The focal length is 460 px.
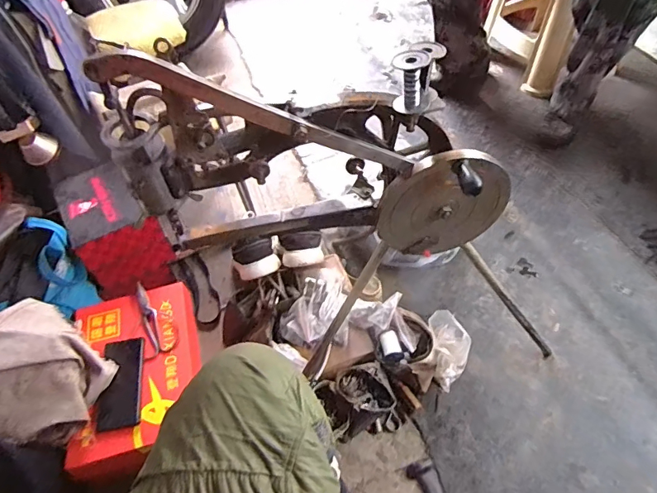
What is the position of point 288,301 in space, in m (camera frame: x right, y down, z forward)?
(-0.076, 0.102, 0.859)

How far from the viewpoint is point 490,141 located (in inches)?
49.69

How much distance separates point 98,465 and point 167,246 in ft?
1.327

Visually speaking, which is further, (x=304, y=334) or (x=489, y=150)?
(x=489, y=150)

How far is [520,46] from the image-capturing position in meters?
1.423

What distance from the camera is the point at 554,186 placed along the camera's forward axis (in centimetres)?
116.1

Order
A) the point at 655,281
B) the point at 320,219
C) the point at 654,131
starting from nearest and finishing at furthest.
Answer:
the point at 320,219 → the point at 655,281 → the point at 654,131

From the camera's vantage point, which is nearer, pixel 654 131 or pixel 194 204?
pixel 194 204

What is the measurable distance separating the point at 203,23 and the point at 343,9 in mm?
530

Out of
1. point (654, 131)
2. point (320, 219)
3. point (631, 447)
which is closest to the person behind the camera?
point (320, 219)

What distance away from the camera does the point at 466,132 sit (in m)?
1.295

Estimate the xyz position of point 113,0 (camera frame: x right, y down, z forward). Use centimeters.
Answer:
(-61.2, -69.9, 129.8)

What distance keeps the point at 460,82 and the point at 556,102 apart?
0.259 metres

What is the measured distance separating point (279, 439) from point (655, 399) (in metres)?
0.756

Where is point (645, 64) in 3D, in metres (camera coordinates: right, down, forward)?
(0.913, -0.527, 1.384)

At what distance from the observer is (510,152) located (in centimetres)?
122.1

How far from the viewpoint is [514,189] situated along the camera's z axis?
3.781 ft

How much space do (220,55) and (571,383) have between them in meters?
1.308

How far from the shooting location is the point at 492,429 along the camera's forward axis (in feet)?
2.679

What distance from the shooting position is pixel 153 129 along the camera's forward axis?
1.484 ft

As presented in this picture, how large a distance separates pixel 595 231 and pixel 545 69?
49.4 cm

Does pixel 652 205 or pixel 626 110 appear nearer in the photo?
pixel 652 205

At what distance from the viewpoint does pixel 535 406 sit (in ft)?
2.765
